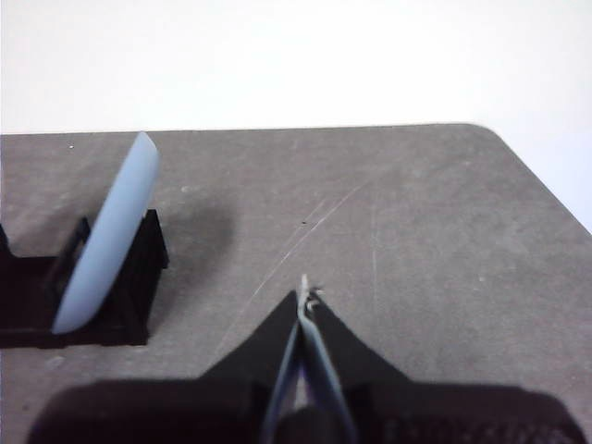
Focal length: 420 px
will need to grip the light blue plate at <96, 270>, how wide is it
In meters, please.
0.031 m
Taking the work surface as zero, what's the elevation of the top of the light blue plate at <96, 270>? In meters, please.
0.179 m
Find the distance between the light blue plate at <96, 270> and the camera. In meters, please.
0.306 m
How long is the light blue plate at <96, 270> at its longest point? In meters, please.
0.173 m
